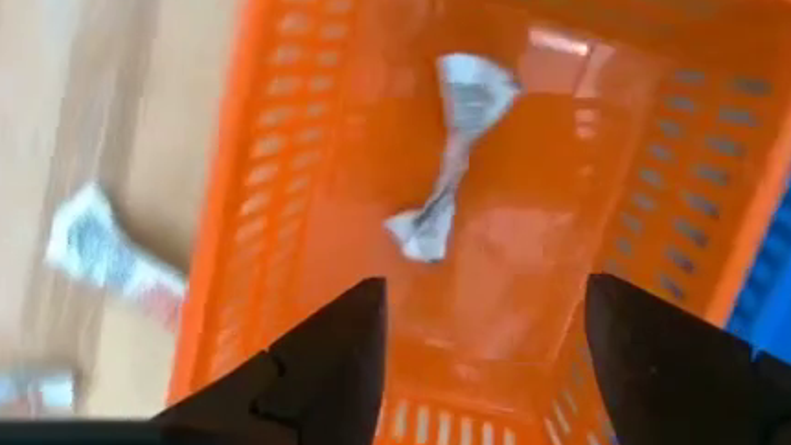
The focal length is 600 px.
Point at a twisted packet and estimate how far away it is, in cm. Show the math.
Position in the image: (449, 155)
Opposite edges: (419, 260), (485, 59)
Apparent span = sqrt((485 - 419)**2 + (260 - 59)**2) = 212 px
Physical span ~ 6.1 cm
Distance = focal length * physical span / apparent span = 600 * 6.1 / 212 = 17.3 cm
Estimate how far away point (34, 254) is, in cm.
18.9
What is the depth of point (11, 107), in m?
0.179
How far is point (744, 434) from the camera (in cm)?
6.1
